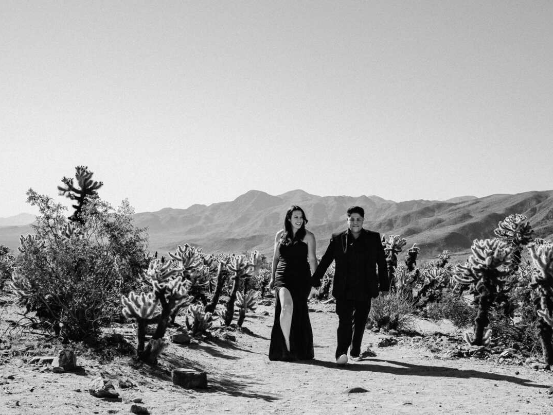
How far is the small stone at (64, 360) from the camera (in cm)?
610.5
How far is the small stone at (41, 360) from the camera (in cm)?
632.4
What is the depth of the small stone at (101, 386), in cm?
542.2
